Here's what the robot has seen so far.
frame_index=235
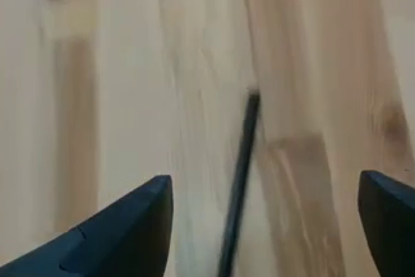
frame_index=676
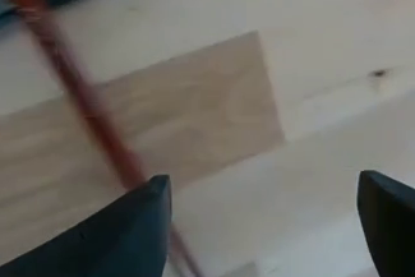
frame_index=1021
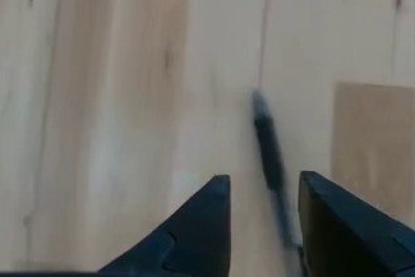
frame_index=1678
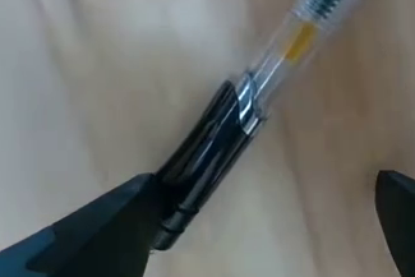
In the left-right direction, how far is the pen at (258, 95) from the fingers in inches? left: 0.1
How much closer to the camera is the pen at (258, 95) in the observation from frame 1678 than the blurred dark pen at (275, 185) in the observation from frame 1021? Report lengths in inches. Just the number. 5.4
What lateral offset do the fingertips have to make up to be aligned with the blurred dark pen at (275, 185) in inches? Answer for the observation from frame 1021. right: 0.7
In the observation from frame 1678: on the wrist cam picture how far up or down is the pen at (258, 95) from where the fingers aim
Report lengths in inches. up: 1.1
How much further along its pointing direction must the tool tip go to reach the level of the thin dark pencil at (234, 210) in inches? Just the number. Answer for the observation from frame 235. 3.8
